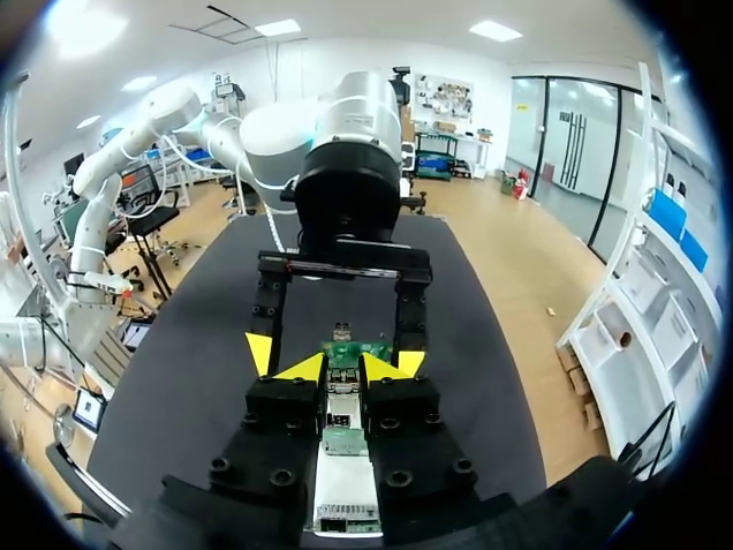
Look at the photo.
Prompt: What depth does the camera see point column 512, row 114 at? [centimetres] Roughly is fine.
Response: 308 centimetres

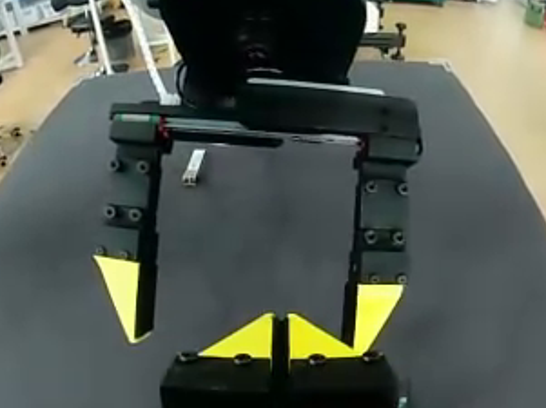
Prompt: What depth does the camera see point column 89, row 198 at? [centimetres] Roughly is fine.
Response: 40 centimetres

